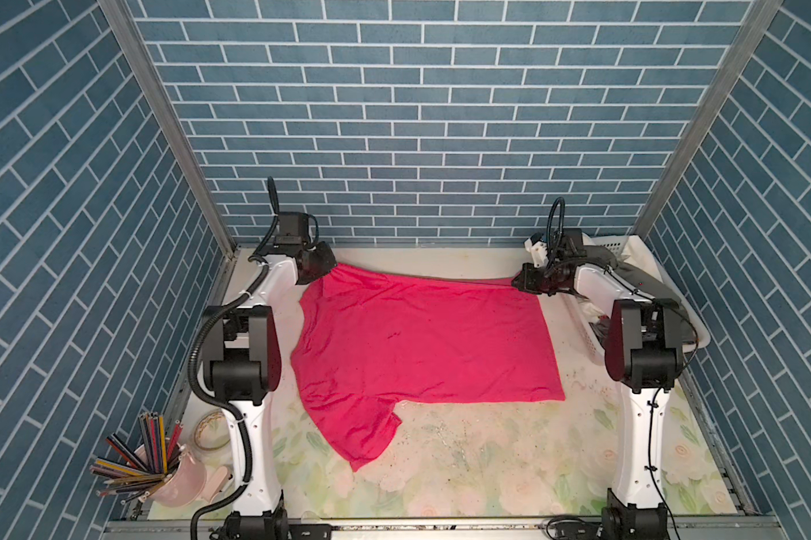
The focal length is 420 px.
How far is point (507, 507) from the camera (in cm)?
80.3
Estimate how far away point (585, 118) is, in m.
0.976
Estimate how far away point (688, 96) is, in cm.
93.3
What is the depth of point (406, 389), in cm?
98.5
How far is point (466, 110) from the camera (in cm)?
95.0
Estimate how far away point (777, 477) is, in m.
0.789
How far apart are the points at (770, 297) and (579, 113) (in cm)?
53.3
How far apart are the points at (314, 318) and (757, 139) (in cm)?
101.8
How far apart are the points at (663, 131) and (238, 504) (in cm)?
115.7
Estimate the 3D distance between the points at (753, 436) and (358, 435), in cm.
78.7
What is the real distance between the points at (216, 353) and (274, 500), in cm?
25.8
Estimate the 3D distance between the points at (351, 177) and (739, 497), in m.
1.097
